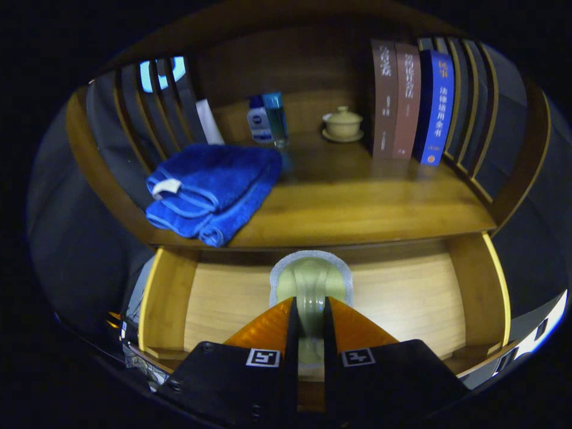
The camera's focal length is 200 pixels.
* **the countertop near <355, 208> distance from lens:** 231 mm
* **point <162, 136> camera range:** 285 mm
* **farther target (the saucer near <344, 139>, point <354, 210>):** The saucer near <344, 139>
* **estimated depth of the drawer near <409, 298>:** 231 mm
* **sensor-to-point <463, 174> distance:** 219 mm
* **depth of the folded blue towel near <209, 190>:** 223 mm
* **depth at point <389, 280>:** 260 mm
* **point <161, 284> range from camera:** 246 mm
